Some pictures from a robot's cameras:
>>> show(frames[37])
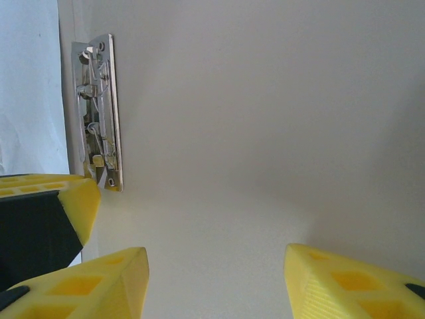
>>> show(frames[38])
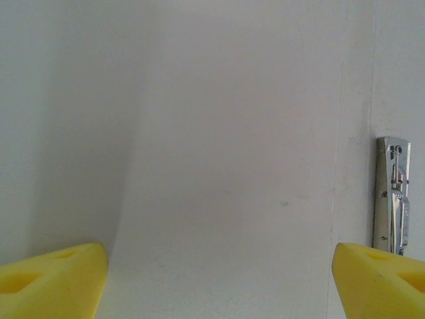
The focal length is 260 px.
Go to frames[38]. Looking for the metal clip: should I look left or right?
Right
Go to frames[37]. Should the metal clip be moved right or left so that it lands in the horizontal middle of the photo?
Right
